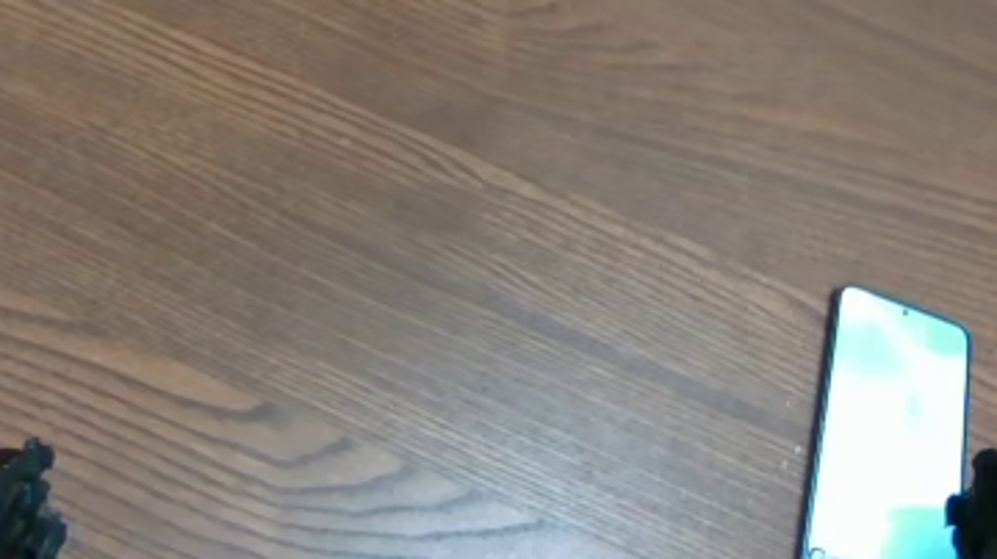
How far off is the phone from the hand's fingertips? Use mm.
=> 412 millimeters
